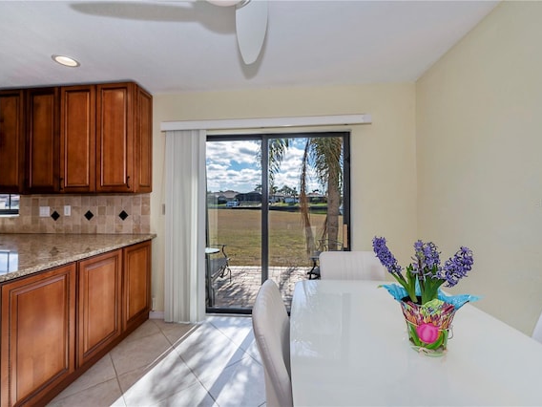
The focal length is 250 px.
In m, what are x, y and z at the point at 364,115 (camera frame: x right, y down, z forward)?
(0.92, -0.88, 2.56)

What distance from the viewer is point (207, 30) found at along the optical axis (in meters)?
1.76

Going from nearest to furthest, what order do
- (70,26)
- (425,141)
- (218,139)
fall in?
1. (70,26)
2. (425,141)
3. (218,139)

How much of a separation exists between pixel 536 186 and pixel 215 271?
2.73 metres

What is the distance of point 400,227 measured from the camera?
2.61m

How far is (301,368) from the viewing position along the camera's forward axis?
0.82 meters

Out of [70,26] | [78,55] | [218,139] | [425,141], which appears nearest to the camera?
[70,26]

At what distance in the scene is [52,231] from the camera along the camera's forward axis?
109 inches

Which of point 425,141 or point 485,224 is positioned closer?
point 485,224

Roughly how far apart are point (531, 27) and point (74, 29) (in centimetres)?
275

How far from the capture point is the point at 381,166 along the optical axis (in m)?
2.63

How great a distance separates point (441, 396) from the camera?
0.70 meters

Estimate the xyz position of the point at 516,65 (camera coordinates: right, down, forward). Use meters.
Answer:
(1.39, -0.78, 1.49)

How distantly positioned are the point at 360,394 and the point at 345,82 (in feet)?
8.61

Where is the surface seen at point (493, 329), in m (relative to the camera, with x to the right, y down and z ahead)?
(0.91, 0.52, 1.08)

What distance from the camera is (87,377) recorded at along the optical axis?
1831 millimetres

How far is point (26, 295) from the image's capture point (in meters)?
1.39

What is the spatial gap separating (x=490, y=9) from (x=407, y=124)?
1068mm

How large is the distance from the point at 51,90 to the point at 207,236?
2150 millimetres

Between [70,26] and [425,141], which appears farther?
[425,141]

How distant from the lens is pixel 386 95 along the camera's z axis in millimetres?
2620

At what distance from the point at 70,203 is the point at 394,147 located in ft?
11.7

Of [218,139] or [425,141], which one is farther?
[218,139]
